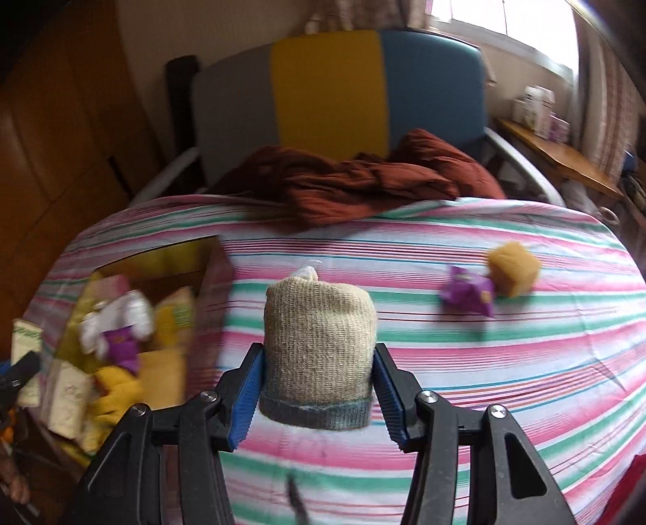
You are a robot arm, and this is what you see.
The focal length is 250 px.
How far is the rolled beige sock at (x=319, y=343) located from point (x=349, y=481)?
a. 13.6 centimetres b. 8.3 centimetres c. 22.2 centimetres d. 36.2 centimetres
a. 13.6 centimetres
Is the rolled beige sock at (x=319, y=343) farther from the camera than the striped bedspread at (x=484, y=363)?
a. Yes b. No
b. No
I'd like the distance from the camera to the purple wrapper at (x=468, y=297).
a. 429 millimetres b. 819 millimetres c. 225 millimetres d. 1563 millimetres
c. 225 millimetres
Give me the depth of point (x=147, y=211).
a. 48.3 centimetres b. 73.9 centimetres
a. 48.3 centimetres
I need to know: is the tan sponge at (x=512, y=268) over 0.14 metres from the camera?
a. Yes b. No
a. Yes
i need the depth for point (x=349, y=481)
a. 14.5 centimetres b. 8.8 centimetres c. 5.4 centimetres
a. 14.5 centimetres
